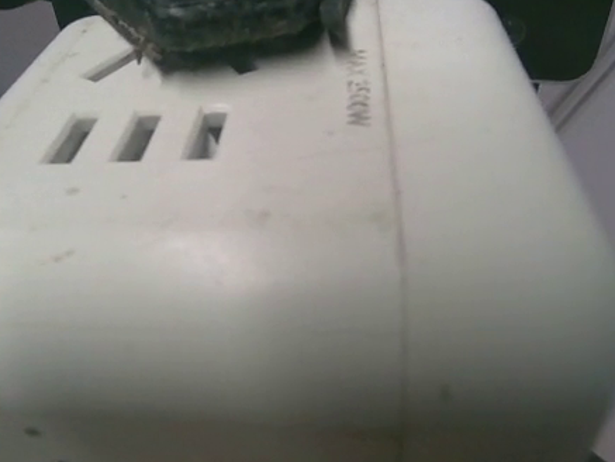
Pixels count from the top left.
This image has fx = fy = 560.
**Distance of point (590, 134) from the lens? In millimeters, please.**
725 mm

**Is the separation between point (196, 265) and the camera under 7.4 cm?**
yes

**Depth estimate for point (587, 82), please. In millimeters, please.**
724 mm

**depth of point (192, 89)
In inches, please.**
2.2 in

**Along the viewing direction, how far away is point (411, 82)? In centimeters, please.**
5.4 cm

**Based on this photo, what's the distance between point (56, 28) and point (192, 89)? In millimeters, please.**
641 mm

